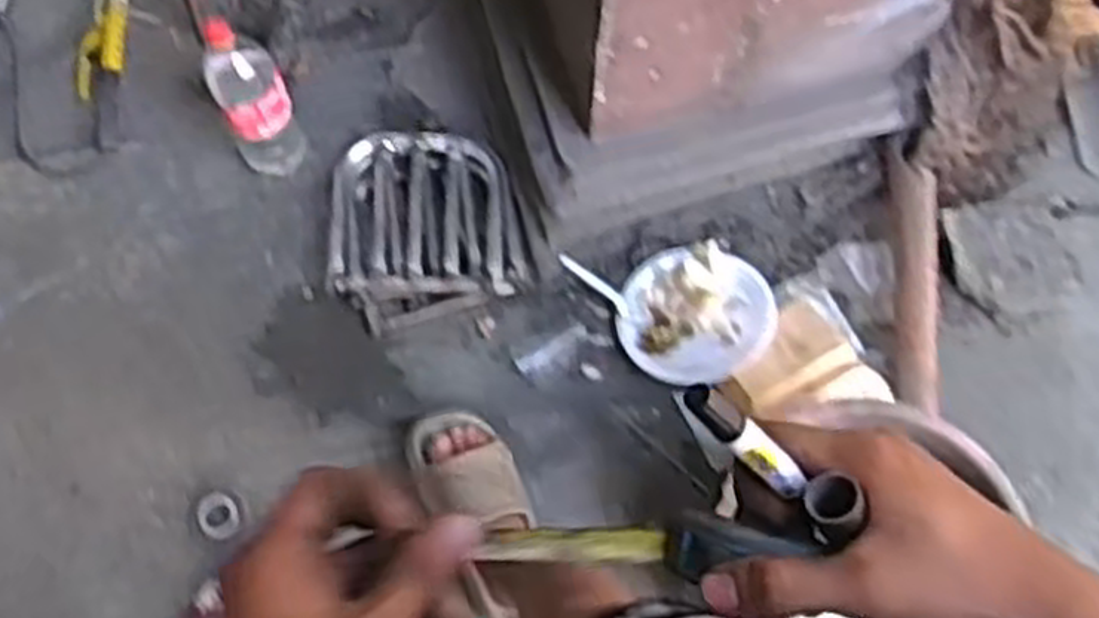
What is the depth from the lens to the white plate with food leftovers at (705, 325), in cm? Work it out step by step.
Edges: (613, 317), (778, 316)
True size parallel to the image plane ≈ 23.6 cm
Size in the image = √((778 - 613)² + (317 - 316)²) = 165 px
Focal length ≈ 1150 px
Distance from the camera = focal length × true size / size in the image = 1150 × 23.6 / 165 = 164.5 cm
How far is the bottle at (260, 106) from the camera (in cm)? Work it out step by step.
Edges: (212, 18), (290, 173)
True size parallel to the image plane ≈ 24.3 cm
Size in the image = √((290 - 212)² + (173 - 18)²) = 174 px
Distance from the camera = focal length × true size / size in the image = 1150 × 24.3 / 174 = 160.6 cm
